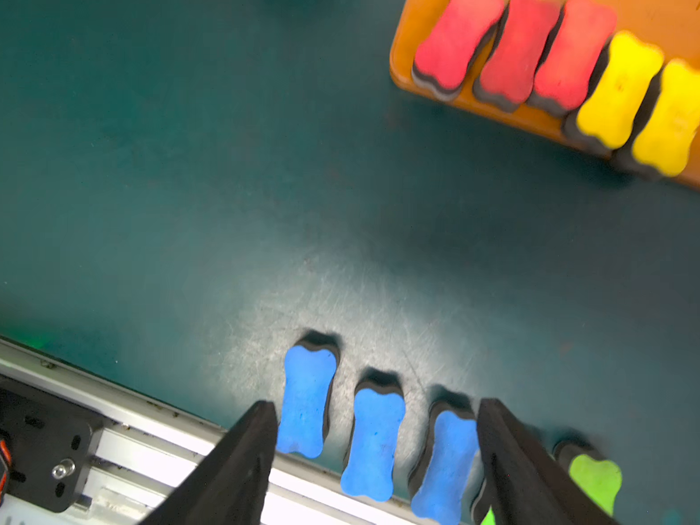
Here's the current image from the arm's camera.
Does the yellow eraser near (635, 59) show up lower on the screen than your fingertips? No.
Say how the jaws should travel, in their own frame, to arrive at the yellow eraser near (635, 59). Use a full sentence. To bring the fingertips to the yellow eraser near (635, 59), the gripper must move 0.183 m right, 0.107 m up and 0.183 m forward.
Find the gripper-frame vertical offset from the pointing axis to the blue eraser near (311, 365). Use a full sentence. For the arm to point straight at the blue eraser near (311, 365), its up/down shift in the end effector's frame is 0.077 m down.
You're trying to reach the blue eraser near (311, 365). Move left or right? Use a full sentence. To line up with the blue eraser near (311, 365), the gripper must shift left.
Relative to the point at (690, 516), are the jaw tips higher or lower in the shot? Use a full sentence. The jaw tips are higher in the shot.
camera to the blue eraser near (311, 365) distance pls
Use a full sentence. Seen from the camera, the blue eraser near (311, 365) lies at a depth of 0.217 m.
